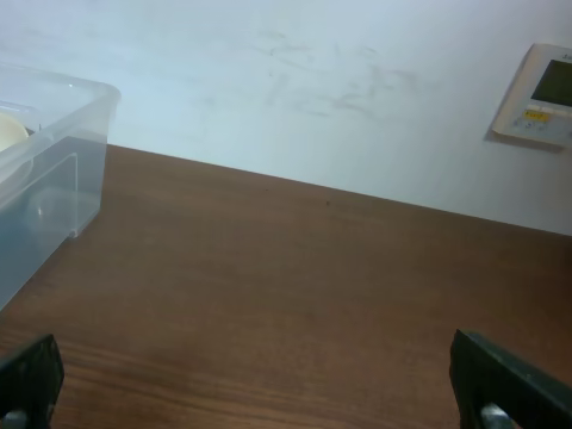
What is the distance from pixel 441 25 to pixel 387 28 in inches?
2.79

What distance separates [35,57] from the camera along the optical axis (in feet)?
1.752

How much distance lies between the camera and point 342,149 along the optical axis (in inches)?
24.45

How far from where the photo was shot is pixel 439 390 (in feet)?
1.059

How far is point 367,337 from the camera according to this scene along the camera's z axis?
0.355 meters

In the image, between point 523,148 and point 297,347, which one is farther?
point 523,148

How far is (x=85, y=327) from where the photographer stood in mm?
285

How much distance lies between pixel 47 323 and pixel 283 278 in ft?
0.713

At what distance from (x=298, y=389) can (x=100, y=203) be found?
1.018 feet

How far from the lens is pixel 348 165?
63.3cm

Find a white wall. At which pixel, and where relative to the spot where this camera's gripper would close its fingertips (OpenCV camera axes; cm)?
(285, 72), offset (0.8, -24.2, 47.0)

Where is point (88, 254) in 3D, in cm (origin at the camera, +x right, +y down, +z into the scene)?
(-19.2, 3.9, 35.8)

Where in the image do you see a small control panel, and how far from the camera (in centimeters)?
(567,97), 59.5 centimeters

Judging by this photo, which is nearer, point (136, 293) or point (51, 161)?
point (51, 161)

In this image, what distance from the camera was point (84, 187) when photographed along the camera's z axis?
353 mm

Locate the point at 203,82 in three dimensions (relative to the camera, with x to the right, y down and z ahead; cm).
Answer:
(-12.4, -19.6, 56.5)

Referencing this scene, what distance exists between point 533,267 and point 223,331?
0.460m

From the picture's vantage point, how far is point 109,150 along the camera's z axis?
57.4cm
